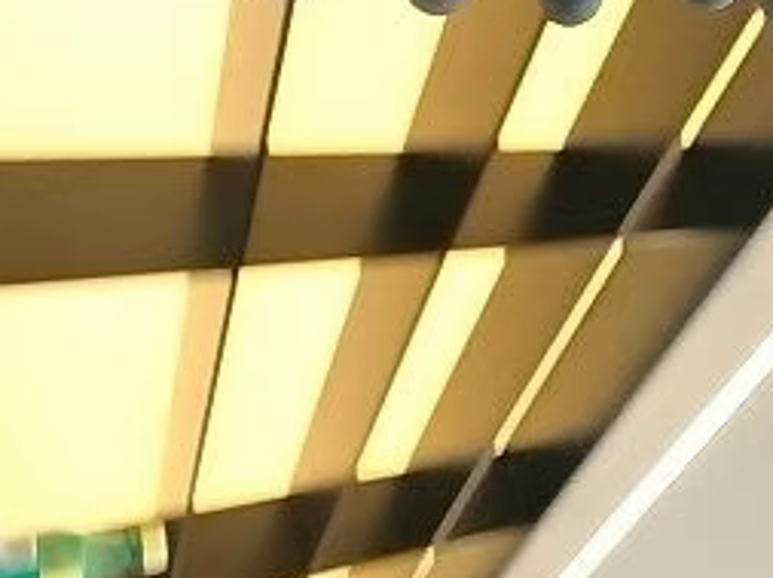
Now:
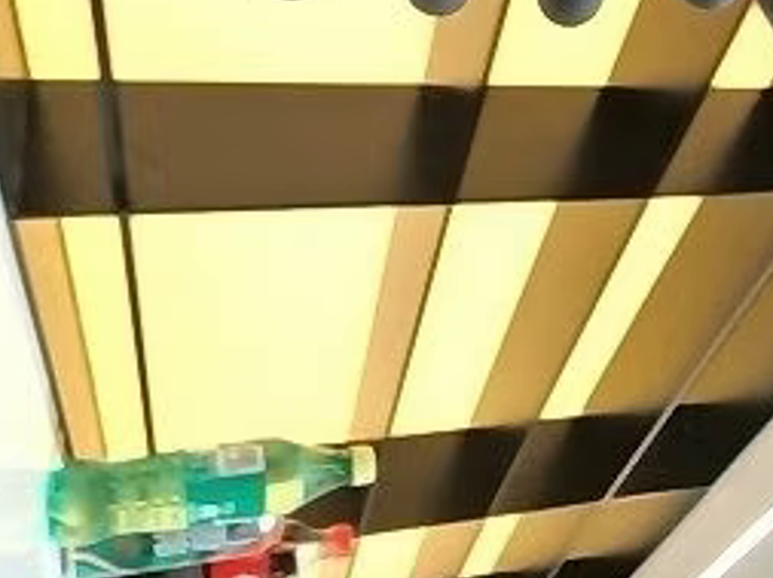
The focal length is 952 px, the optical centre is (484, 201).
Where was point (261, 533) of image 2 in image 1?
out of view
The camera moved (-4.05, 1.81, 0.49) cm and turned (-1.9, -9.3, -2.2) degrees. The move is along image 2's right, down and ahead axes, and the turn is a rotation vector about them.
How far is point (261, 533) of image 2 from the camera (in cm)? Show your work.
Match in image 1: out of view, so can't triangulate
Estimated depth ≈ 80.1 cm
